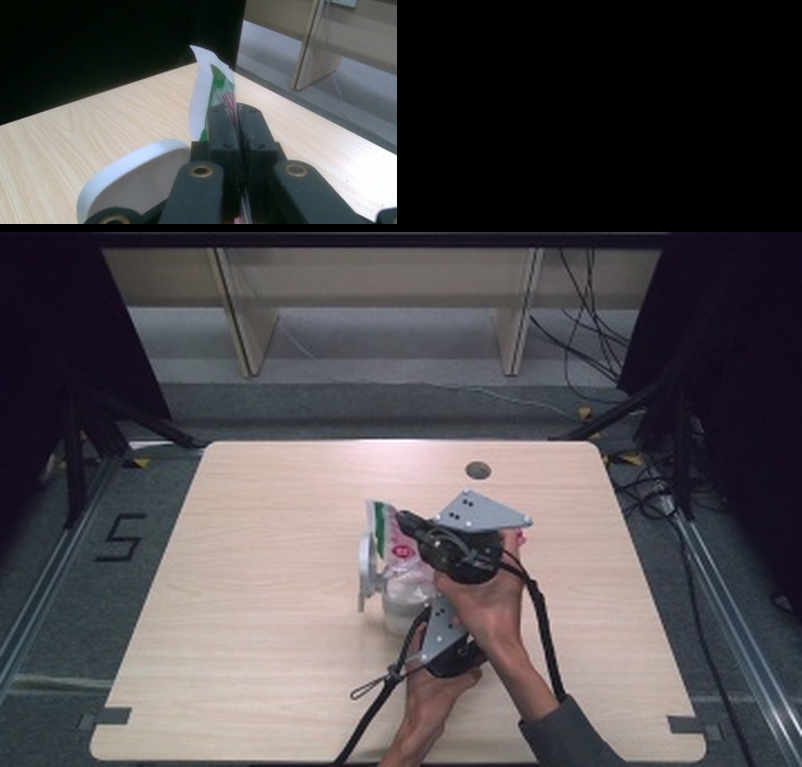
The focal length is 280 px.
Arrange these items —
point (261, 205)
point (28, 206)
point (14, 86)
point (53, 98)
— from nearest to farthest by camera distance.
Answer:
point (261, 205) < point (28, 206) < point (14, 86) < point (53, 98)

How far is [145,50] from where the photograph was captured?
1087mm

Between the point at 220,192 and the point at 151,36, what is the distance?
1.08 meters

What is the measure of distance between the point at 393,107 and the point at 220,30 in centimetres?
135.4

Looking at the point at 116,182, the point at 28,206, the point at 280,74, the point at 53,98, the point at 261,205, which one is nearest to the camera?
the point at 261,205

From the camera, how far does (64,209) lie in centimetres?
32.0

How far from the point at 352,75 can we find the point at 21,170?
2340 mm

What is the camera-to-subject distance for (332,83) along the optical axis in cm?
205.0

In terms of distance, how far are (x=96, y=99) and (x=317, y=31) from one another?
1.54 m

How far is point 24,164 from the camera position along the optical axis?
37.1 cm

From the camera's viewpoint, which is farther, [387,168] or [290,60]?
[290,60]

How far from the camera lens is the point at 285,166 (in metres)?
0.07

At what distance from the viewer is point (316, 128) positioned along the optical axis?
0.46 meters

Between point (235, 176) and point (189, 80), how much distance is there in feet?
1.63

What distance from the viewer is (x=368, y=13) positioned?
1400 millimetres

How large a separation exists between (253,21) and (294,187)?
204.9 centimetres

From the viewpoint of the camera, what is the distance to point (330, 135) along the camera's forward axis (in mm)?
451

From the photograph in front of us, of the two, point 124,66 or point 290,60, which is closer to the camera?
point 124,66

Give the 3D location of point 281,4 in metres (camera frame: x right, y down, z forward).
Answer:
(0.534, -0.688, 1.737)

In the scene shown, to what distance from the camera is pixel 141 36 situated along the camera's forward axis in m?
1.05

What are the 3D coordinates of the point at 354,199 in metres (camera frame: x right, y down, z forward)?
(0.199, 0.111, 0.347)

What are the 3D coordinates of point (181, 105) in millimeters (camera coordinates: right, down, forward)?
(-30, -13, 498)

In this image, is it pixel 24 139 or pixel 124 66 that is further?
pixel 124 66
